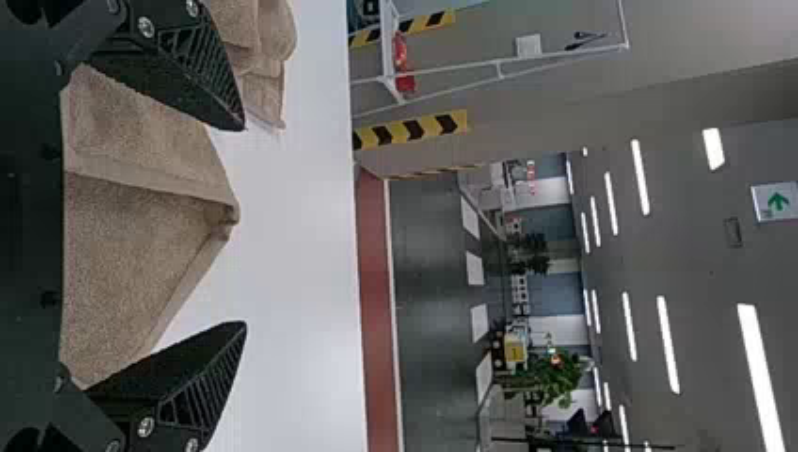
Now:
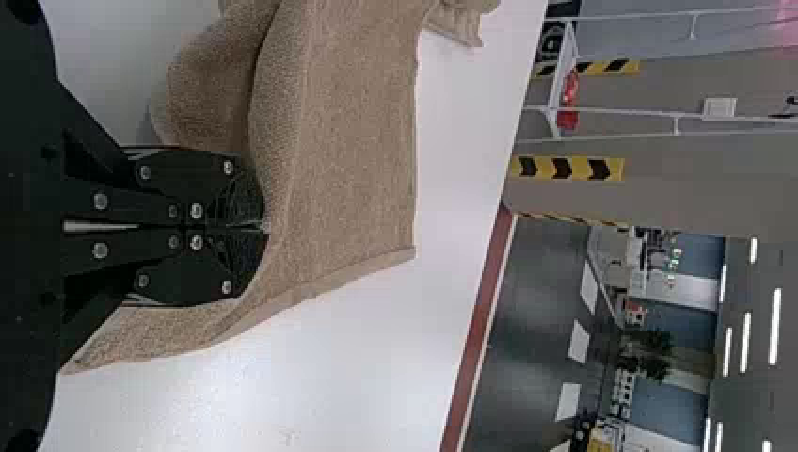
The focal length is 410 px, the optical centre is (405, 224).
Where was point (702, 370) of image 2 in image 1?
[572, 253]
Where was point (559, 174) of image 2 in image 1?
[413, 135]
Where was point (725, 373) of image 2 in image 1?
[588, 250]
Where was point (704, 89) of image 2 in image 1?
[513, 31]
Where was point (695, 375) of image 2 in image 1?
[568, 259]
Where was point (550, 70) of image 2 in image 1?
[376, 35]
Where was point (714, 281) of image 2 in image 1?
[563, 178]
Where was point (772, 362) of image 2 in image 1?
[615, 233]
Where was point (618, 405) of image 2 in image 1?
[519, 306]
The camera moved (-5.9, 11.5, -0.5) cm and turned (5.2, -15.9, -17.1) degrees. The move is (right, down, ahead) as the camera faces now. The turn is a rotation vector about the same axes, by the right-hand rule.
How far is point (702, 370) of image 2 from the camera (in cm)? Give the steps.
Match in image 1: (572, 253)
Lens distortion: small
With the camera's turn undone = (572, 253) rotated by (-5.2, 15.9, 17.1) degrees = (702, 375)
Disparity in y = 375 - 370 = 5 px, too small to triangulate
Depth by eye ~ 1154.6 cm
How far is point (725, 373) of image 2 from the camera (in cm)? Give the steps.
Match in image 1: (588, 250)
Lens distortion: small
With the camera's turn undone = (588, 250) rotated by (-5.2, 15.9, 17.1) degrees = (725, 379)
Disparity in y = 379 - 373 = 6 px, too small to triangulate
Depth by eye ~ 1010.6 cm
